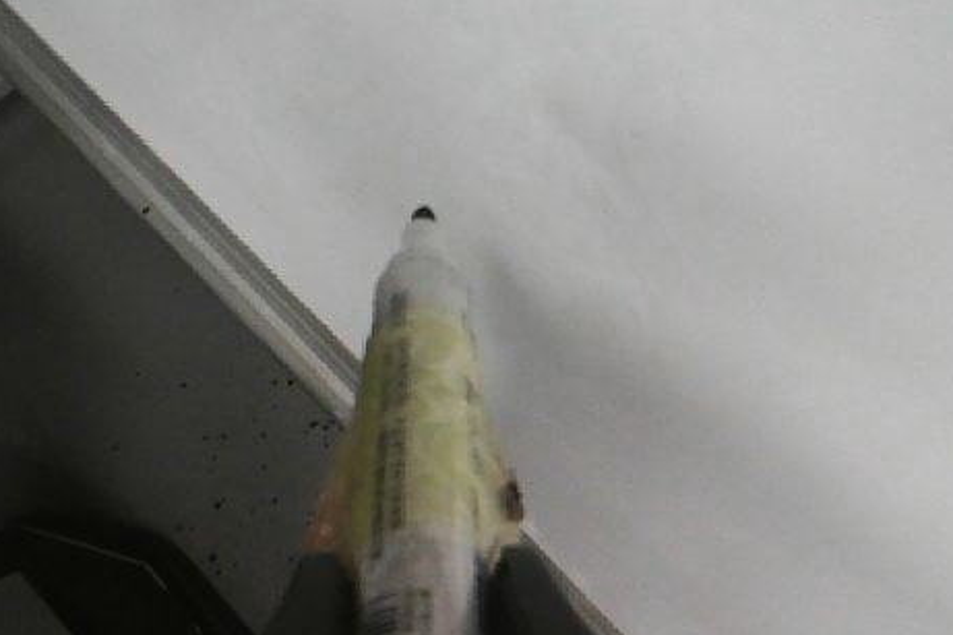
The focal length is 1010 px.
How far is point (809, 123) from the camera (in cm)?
18.6
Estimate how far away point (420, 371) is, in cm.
13.3
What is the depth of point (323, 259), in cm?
27.6
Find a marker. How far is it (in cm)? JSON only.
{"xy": [414, 511], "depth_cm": 11.3}
